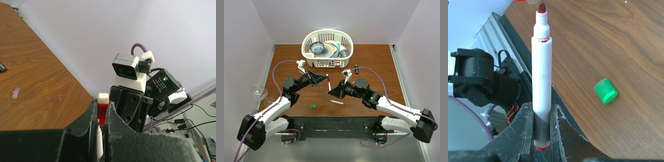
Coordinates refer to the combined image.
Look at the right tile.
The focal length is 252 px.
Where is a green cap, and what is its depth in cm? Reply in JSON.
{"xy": [606, 92], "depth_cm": 37.1}
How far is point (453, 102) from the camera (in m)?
0.711
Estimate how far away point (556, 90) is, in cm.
46.4
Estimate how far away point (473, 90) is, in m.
0.414
